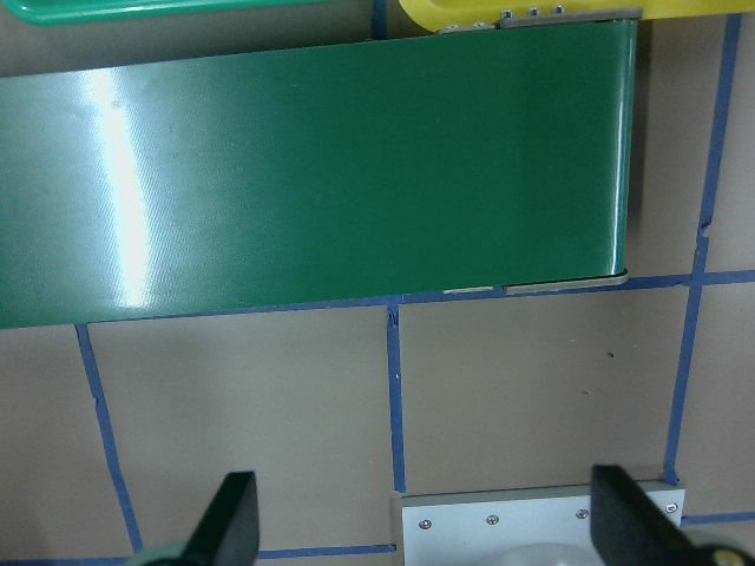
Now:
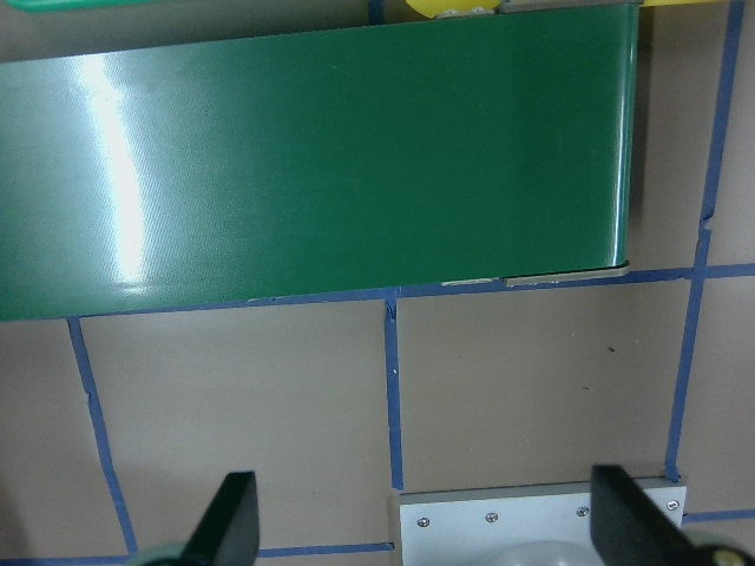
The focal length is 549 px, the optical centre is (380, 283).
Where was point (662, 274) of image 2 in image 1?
[660, 280]
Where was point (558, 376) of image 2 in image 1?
[558, 381]
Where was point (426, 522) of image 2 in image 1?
[428, 525]
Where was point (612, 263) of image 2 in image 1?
[611, 272]
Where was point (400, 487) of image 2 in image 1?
[402, 490]
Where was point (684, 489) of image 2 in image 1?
[683, 492]
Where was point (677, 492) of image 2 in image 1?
[676, 495]
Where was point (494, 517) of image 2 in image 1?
[495, 519]
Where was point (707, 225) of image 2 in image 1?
[705, 233]
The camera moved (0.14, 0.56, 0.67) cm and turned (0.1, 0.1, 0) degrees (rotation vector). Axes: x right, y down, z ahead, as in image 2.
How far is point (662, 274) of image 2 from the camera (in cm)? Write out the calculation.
Match in image 1: (660, 280)
Lens distortion: small
With the camera's turn undone = (660, 280) rotated by (-0.1, -0.1, 0) degrees = (659, 281)
Shift in y = 281 - 274 = 7 px, too small to triangulate
Depth by eye ≈ 42.1 cm
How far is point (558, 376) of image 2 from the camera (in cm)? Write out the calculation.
Match in image 1: (558, 381)
Lens distortion: small
With the camera's turn undone = (558, 381) rotated by (-0.1, -0.1, 0) degrees = (557, 382)
Shift in y = 382 - 376 = 6 px, too small to triangulate
Depth by eye ≈ 44.9 cm
